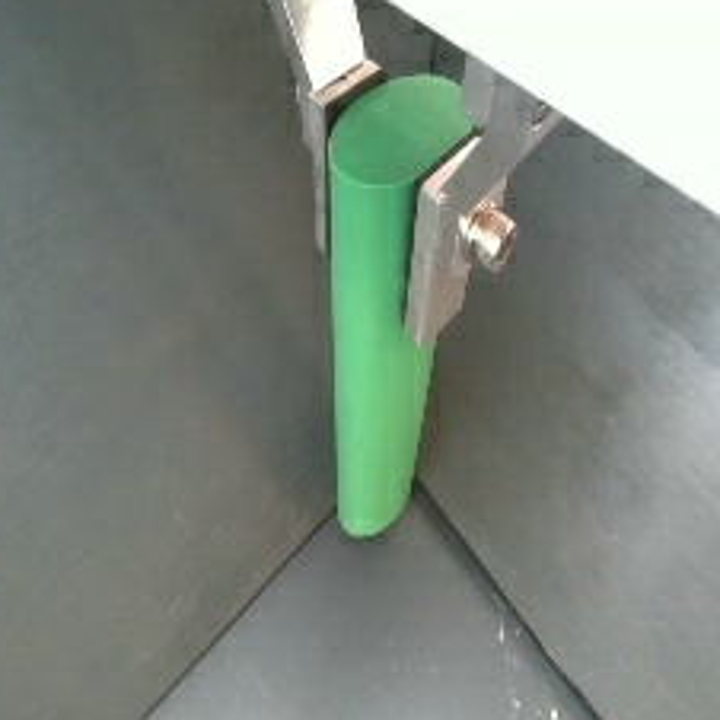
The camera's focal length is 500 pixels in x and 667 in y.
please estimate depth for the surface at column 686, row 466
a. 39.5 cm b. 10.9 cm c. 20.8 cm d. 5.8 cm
c. 20.8 cm

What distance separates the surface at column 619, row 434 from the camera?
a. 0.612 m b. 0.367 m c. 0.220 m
c. 0.220 m

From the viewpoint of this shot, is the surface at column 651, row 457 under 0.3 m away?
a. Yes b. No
a. Yes

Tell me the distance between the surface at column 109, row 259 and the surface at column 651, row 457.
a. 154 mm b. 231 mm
b. 231 mm

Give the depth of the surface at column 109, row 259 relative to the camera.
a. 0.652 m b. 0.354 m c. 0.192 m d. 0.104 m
c. 0.192 m

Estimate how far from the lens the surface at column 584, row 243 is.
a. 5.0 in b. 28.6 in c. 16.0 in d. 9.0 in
d. 9.0 in

